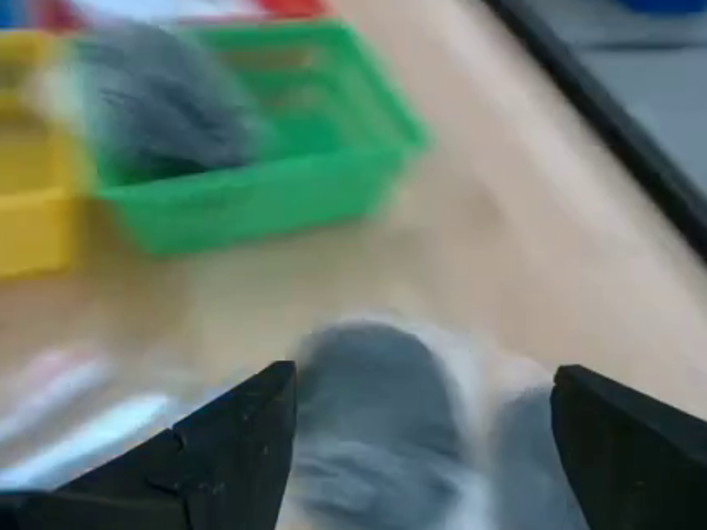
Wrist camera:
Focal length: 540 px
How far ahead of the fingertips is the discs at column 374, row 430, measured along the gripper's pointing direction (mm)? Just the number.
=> 86
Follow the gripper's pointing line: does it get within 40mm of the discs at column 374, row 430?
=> no
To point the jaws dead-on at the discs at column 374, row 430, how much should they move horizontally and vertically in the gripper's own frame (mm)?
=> 8 left and 72 down
